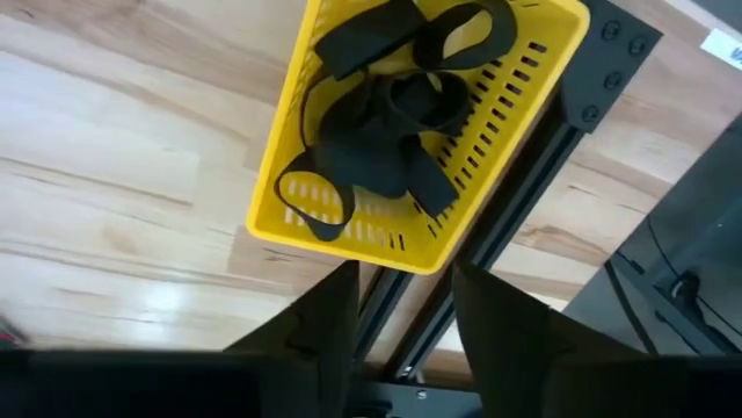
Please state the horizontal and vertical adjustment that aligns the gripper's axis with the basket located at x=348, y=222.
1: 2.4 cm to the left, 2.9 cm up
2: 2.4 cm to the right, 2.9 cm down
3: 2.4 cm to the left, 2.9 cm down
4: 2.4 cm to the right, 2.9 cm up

3

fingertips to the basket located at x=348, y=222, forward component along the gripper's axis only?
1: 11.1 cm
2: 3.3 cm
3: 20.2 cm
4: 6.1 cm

1

